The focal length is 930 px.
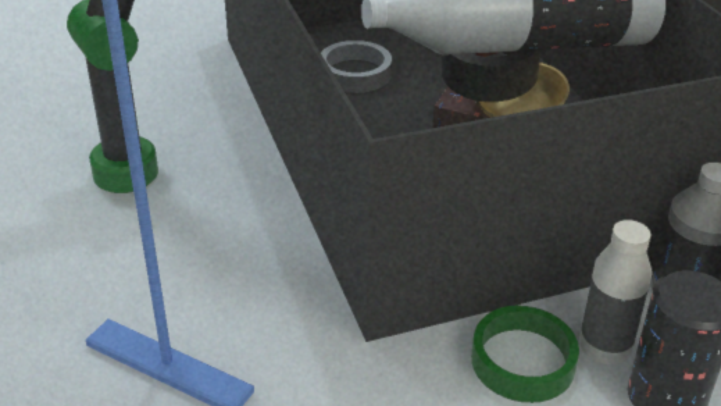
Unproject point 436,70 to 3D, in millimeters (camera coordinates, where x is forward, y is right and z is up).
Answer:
(1229, 102, 177)

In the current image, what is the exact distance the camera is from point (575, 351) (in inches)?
31.95

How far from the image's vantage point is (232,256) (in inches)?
36.98

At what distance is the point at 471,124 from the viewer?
73.5cm

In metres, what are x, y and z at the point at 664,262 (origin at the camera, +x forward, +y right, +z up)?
(0.872, 0.286, -0.055)

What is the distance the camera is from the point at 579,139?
30.89 inches

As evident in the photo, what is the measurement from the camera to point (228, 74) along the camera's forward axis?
1220 mm

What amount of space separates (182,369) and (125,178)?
27.6cm

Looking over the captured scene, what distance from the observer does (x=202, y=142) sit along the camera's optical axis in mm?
1096

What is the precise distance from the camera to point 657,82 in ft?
3.32

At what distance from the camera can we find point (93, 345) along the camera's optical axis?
2.737 ft
